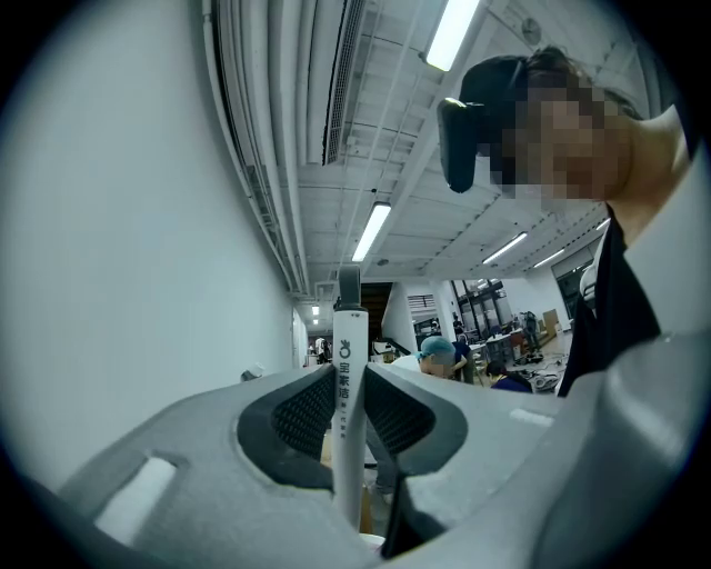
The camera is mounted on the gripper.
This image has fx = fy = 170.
Query: Is it point column 334, row 253 or point column 309, row 332 that's closer to the camera? Reply in plain English.
Result: For point column 334, row 253 versus point column 309, row 332, closer to the camera is point column 334, row 253.
Query: Is it point column 382, row 359 or point column 224, row 282 that's closer to the camera? Reply in plain English.
Result: For point column 382, row 359 versus point column 224, row 282, closer to the camera is point column 224, row 282.
Query: Is it point column 443, row 202 or point column 438, row 297 that's closer to the camera? Reply in plain English.
Result: For point column 443, row 202 versus point column 438, row 297, closer to the camera is point column 443, row 202.
Query: What's the distance to point column 406, row 342 from the camera position? Reply in plain English.
Result: Point column 406, row 342 has a depth from the camera of 3.72 m.
Query: What's the straight distance from point column 309, row 332 over to point column 382, row 359? Reply in plain English.
Result: The Euclidean distance from point column 309, row 332 to point column 382, row 359 measures 2.13 m.
